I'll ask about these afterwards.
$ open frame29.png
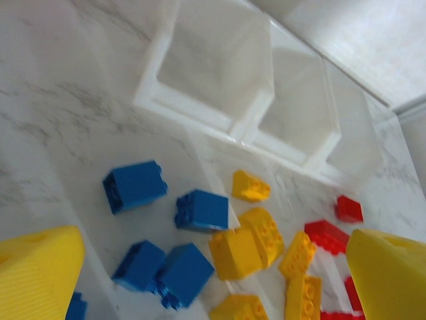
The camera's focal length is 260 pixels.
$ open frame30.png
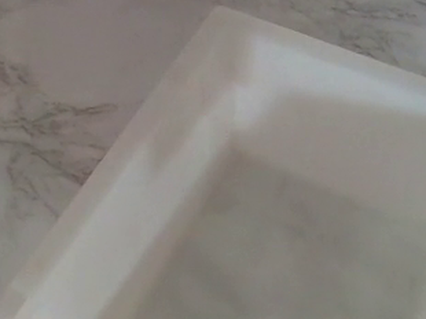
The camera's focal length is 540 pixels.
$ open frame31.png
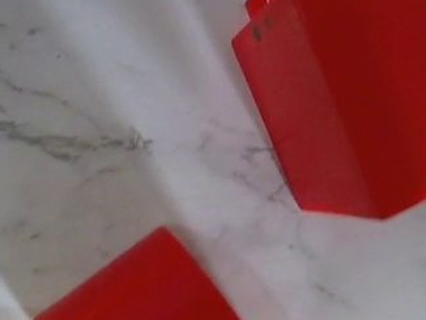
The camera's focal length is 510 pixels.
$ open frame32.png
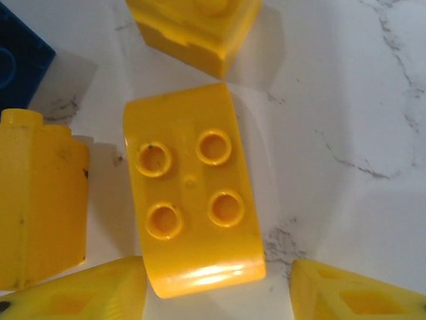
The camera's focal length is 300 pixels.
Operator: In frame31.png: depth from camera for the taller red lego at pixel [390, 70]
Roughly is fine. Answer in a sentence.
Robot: The distance between the camera and the taller red lego at pixel [390, 70] comes out to 79 mm.
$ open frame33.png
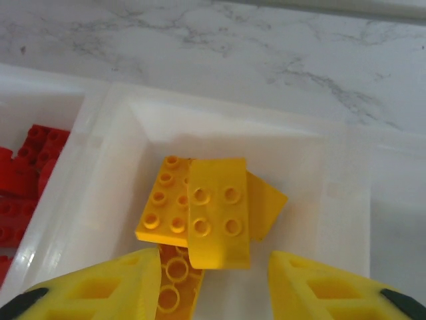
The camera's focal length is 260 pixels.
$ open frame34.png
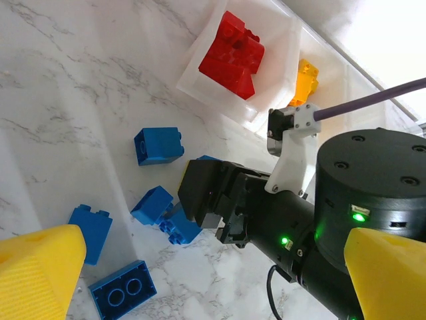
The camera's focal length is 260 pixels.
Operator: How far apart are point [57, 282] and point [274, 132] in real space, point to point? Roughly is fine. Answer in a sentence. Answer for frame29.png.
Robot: The segment joining point [57, 282] and point [274, 132] has a length of 348 mm.
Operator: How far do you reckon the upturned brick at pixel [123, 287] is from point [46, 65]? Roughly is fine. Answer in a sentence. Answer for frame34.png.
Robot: The straight-line distance between the upturned brick at pixel [123, 287] and point [46, 65] is 221 mm.
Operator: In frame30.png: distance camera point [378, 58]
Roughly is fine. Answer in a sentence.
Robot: Point [378, 58] has a depth from the camera of 284 mm.
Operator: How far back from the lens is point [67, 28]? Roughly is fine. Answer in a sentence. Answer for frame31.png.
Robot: Along the camera's viewing axis, point [67, 28] is 99 mm out.
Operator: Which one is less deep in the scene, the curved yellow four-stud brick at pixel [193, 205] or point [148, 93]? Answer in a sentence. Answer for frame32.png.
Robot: Of the curved yellow four-stud brick at pixel [193, 205] and point [148, 93], the camera is closer to the curved yellow four-stud brick at pixel [193, 205].
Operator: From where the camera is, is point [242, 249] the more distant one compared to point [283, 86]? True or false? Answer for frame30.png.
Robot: True
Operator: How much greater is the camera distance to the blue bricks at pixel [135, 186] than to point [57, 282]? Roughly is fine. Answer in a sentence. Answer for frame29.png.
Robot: The depth of the blue bricks at pixel [135, 186] exceeds that of point [57, 282] by 127 mm.
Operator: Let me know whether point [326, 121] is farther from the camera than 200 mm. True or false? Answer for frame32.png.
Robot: False
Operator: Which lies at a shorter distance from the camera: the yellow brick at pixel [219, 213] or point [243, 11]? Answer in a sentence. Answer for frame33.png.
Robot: Between the yellow brick at pixel [219, 213] and point [243, 11], the one closer to the camera is the yellow brick at pixel [219, 213].
